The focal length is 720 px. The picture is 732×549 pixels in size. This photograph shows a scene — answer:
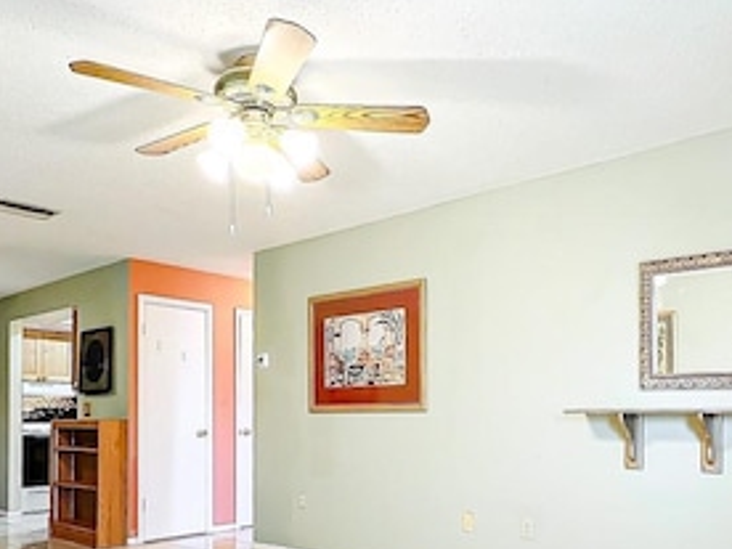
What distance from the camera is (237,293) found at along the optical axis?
6993 millimetres

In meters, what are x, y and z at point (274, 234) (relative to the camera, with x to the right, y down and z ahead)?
(-0.66, -0.24, 5.45)

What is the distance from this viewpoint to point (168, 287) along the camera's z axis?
21.1ft

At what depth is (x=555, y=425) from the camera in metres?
3.81

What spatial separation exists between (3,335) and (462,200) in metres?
5.88

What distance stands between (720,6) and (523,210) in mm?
1791

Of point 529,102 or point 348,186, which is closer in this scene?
point 529,102

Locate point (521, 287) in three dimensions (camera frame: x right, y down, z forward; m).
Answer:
(0.89, 0.11, 4.13)

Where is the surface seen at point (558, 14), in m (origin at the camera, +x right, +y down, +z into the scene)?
(0.64, -0.82, 2.58)

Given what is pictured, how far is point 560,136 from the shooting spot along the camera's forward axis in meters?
3.60

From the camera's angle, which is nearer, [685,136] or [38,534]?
[685,136]

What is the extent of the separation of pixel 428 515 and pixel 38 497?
555 cm

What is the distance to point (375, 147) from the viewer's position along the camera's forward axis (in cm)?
376

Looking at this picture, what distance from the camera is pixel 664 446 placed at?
3356 mm

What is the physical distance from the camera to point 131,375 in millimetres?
6098

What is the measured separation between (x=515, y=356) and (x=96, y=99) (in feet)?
7.99

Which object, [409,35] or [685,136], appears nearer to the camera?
[409,35]

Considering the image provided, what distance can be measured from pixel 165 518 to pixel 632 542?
419cm

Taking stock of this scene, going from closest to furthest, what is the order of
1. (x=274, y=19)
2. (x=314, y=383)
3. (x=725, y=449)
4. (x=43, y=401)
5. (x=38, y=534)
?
1. (x=274, y=19)
2. (x=725, y=449)
3. (x=314, y=383)
4. (x=38, y=534)
5. (x=43, y=401)

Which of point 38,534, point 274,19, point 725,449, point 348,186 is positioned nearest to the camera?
point 274,19

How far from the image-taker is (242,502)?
6713mm

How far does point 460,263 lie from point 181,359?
3083 millimetres

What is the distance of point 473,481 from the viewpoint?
4144 millimetres
